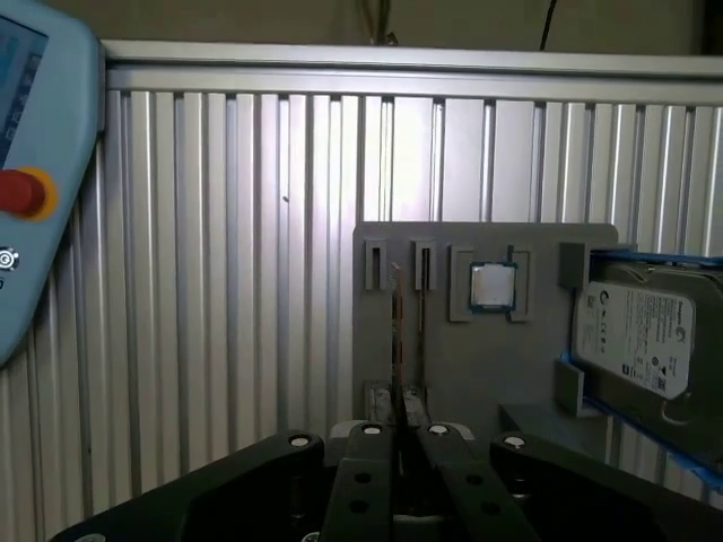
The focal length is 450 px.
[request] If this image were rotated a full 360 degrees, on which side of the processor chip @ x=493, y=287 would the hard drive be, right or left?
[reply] Right
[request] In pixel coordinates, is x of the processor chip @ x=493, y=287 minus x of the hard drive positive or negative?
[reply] Negative
